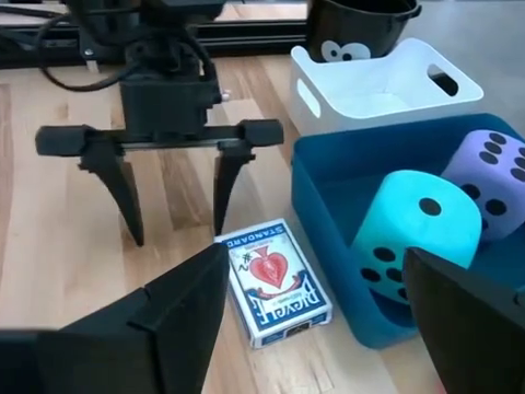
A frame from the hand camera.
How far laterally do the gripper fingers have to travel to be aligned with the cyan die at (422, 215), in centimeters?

9.1 centimeters right

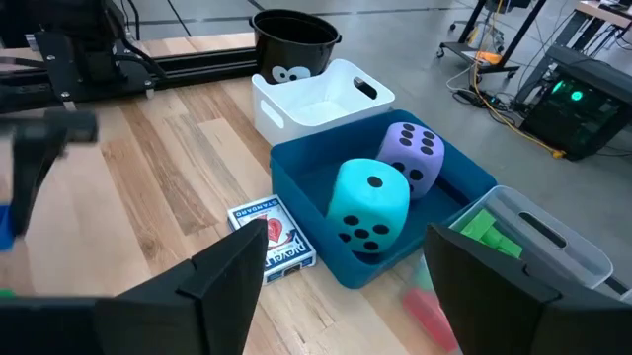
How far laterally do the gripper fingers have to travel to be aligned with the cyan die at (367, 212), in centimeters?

4.2 centimeters right

